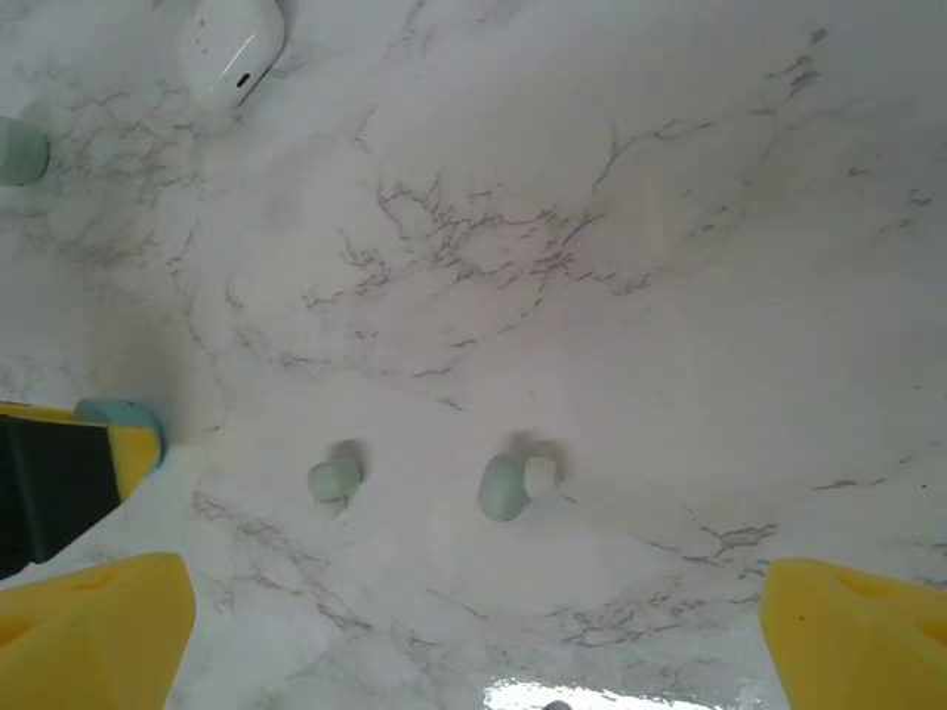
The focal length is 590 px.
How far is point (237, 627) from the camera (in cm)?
26.7
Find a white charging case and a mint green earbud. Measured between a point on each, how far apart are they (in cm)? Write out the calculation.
White charging case: at (233, 45), depth ~ 24.5 cm
Mint green earbud: at (336, 479), depth ~ 22.2 cm
Offset in the image plane ~ 18.6 cm
Depth offset = 24.5 - 22.2 = 2.3 cm
Straight-line distance = sqrt(offset in the image plane**2 + depth offset**2) = sqrt(18.6**2 + 2.3**2) = 18.7 cm
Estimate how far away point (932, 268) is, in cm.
12.9
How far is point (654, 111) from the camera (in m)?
0.16
